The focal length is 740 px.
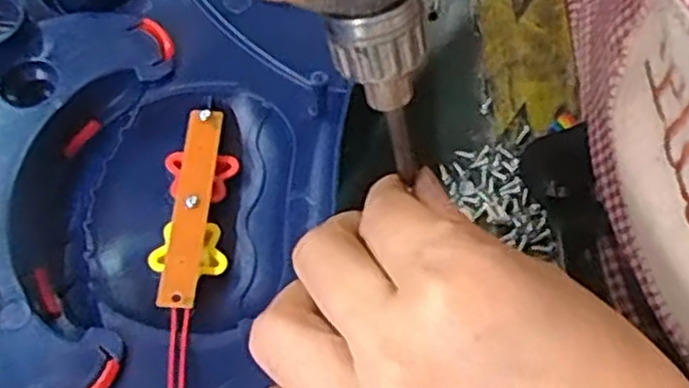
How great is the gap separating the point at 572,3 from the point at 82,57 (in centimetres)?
22.7

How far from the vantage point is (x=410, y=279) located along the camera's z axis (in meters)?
0.175

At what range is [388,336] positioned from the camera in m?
0.173

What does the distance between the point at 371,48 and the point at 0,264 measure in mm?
153

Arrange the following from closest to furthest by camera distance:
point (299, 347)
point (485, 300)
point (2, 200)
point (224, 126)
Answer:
point (485, 300) < point (299, 347) < point (2, 200) < point (224, 126)

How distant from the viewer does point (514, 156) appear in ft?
1.043

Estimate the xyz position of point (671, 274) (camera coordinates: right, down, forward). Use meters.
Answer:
(0.100, 0.025, 0.229)

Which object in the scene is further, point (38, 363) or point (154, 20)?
point (154, 20)

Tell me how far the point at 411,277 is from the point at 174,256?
0.116 m

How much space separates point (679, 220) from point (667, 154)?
20mm

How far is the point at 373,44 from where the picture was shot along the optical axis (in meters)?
0.183

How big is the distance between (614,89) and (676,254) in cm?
5.9

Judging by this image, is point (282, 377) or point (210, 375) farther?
point (210, 375)

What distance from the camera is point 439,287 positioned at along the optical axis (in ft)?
0.551

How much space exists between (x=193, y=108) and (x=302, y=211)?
0.206 feet

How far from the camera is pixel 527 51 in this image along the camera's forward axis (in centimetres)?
34.8

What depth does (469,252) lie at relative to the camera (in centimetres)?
17.3

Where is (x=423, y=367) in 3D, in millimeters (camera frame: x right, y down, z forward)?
(18, 39, 168)

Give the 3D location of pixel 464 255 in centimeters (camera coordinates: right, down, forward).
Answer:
(2.8, 1.4, 17.2)

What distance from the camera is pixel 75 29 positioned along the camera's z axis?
29.7 centimetres

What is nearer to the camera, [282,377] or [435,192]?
[282,377]

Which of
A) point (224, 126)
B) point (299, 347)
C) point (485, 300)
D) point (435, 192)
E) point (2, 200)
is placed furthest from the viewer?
point (224, 126)

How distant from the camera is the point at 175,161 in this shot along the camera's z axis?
0.935 ft
